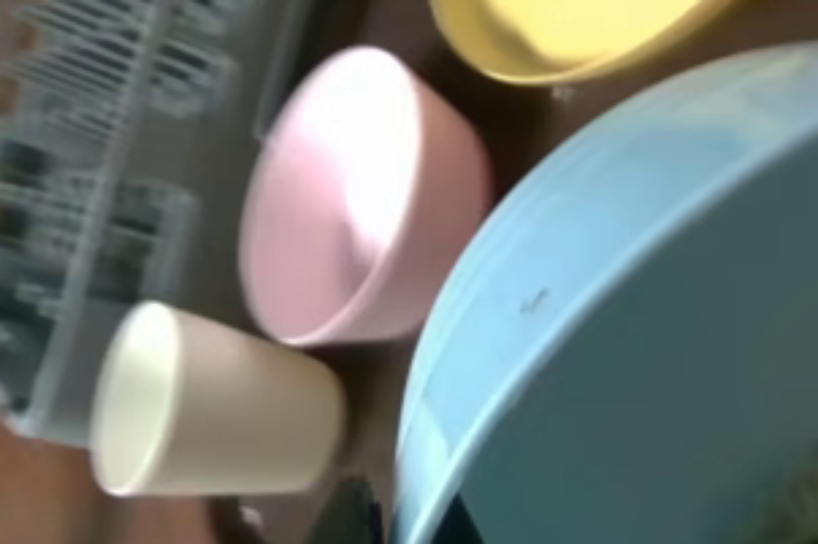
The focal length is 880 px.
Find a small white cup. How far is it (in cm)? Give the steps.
Location: (218, 404)
Opposite edges: (96, 399), (342, 399)
Span in the image = 342 - 96 = 246 px
Real span ≈ 10.2 cm
Distance = focal length · real span / span in the image = 880 · 10.2 / 246 = 36.5 cm
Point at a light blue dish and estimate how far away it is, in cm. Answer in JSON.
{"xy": [803, 204], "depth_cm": 12.1}
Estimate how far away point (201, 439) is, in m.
0.33
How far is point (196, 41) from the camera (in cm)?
42.8
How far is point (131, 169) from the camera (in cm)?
41.3
